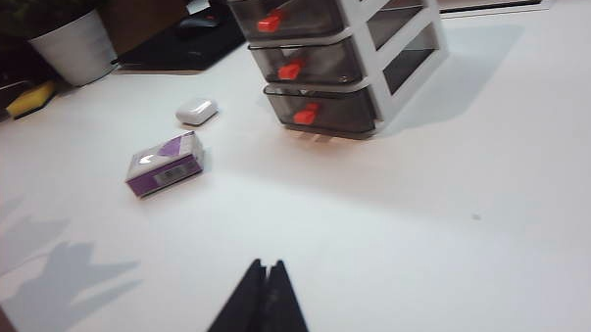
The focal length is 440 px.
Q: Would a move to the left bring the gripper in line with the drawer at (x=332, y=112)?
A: Nope
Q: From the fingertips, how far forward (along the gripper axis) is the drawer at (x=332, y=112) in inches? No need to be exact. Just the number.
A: 11
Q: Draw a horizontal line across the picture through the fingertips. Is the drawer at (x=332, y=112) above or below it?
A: Above
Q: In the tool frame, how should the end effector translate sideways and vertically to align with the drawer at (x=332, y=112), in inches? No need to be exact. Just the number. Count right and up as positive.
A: [1, -6]
